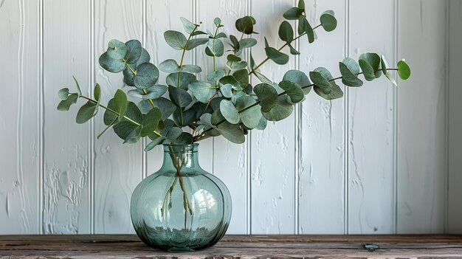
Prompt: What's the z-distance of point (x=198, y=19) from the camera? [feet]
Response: Approximately 5.4 feet.

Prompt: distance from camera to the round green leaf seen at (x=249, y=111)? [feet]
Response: Approximately 4.6 feet.

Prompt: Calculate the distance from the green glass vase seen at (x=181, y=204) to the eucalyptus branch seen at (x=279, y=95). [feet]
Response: Approximately 0.9 feet.

